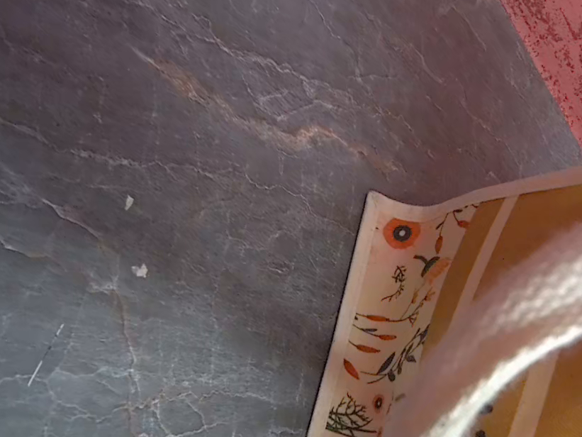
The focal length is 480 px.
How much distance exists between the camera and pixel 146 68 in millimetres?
257

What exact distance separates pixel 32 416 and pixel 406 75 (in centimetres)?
31.2

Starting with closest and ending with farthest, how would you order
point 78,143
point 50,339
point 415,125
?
point 50,339 < point 78,143 < point 415,125

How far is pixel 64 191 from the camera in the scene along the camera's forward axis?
22.7cm

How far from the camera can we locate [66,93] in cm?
23.5

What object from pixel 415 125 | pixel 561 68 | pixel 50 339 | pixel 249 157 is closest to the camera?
pixel 50 339

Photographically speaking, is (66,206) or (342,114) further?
(342,114)

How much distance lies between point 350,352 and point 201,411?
97mm

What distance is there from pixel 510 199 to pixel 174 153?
18.3 cm

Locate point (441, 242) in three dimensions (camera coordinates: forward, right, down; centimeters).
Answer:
(29.0, 9.6, 1.4)

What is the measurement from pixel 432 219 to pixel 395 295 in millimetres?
54

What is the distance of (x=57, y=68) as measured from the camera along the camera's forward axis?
0.23m

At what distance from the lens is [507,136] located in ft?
1.52

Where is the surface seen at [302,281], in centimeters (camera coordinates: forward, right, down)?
(29.0, 0.9, 3.6)

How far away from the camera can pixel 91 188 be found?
233 millimetres

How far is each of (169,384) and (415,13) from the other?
1.037 ft

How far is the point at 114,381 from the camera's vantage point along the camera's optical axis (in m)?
0.22

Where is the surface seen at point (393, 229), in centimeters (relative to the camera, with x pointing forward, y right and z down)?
(32.5, 7.3, 0.8)

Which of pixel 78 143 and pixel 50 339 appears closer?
pixel 50 339

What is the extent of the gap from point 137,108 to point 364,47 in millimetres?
171

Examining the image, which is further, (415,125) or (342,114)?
(415,125)

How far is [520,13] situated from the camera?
51.6cm

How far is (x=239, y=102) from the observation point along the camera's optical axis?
11.20 inches
